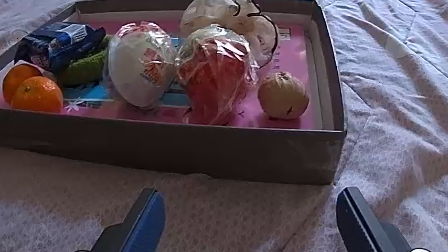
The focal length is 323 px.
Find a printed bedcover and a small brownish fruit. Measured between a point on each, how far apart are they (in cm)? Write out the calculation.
Printed bedcover: at (414, 83), depth ≈ 25.7 cm
Small brownish fruit: at (283, 96), depth ≈ 19.3 cm
Gap across the image ≈ 12.4 cm
Depth gap = 25.7 - 19.3 = 6.4 cm
Straight-line distance = √(gap across the image² + depth gap²) = √(12.4² + 6.4²) = 14.0 cm
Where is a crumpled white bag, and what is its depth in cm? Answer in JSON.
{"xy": [235, 17], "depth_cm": 25.4}
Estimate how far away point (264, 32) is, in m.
0.25
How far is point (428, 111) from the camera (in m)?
0.23
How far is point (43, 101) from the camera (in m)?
0.19
